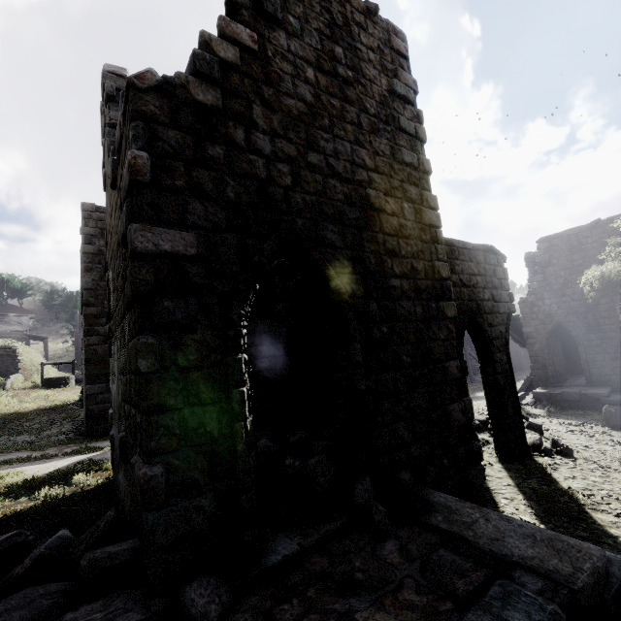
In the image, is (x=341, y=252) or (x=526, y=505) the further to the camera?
(x=526, y=505)

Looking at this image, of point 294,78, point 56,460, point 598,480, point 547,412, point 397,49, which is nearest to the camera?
point 294,78

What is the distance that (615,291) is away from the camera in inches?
712

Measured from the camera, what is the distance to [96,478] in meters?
7.77

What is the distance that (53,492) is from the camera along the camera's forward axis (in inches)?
266

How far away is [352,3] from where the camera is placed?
652cm

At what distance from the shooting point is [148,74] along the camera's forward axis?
3697 mm

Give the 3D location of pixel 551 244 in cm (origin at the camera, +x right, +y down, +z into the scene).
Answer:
(1582, -436, 2038)

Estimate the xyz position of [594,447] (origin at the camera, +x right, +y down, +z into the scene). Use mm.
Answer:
(9541, 4615, 10438)

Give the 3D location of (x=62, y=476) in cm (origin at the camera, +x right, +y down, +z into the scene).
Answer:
(-636, 427, 797)

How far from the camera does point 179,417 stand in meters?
3.28

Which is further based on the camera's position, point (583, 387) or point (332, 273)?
point (583, 387)

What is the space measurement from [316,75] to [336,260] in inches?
134

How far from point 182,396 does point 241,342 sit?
878mm

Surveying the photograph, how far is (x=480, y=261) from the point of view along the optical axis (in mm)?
10250

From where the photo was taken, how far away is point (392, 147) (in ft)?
21.1

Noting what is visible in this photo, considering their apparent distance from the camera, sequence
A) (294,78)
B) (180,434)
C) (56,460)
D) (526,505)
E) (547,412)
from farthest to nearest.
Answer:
(547,412), (56,460), (526,505), (294,78), (180,434)

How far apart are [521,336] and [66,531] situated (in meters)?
26.6

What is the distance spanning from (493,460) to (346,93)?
10.4 metres

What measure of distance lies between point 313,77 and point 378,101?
68.0 inches

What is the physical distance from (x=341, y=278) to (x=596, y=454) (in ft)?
36.0

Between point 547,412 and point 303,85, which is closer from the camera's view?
point 303,85

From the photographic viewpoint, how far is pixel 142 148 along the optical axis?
3.54m
